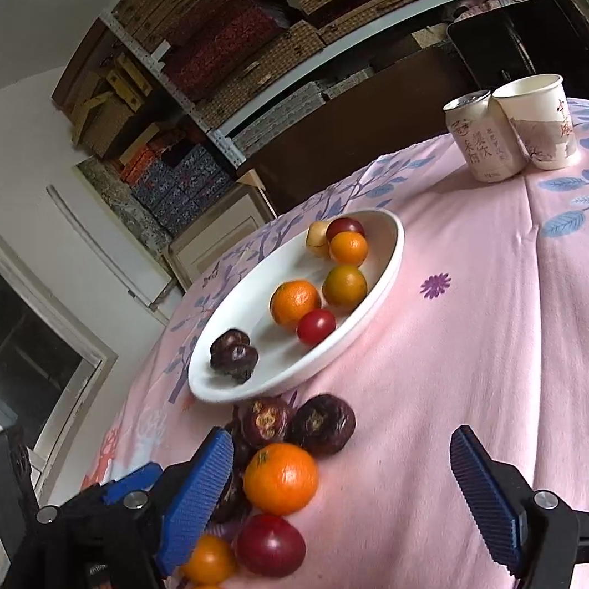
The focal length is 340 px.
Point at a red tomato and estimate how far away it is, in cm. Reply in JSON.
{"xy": [317, 325], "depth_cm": 25.5}
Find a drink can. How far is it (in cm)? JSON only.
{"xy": [477, 122], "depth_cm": 25.3}
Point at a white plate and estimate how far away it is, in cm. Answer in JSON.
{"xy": [382, 227], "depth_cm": 31.4}
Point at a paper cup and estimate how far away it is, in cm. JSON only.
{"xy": [533, 102], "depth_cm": 20.1}
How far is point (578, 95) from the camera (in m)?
0.628
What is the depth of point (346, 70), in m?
0.940
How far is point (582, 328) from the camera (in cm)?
15.0
